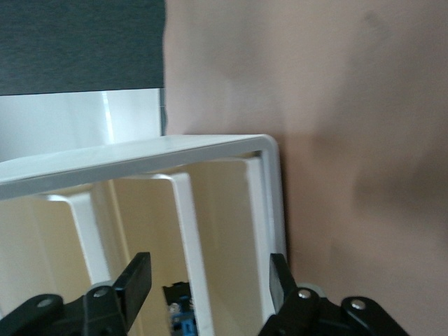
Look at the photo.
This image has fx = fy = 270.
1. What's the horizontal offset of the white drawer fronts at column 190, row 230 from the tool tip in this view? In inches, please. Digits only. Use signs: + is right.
-0.7
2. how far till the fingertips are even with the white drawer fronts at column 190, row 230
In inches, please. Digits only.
1.7
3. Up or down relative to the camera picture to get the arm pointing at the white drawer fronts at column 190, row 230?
up
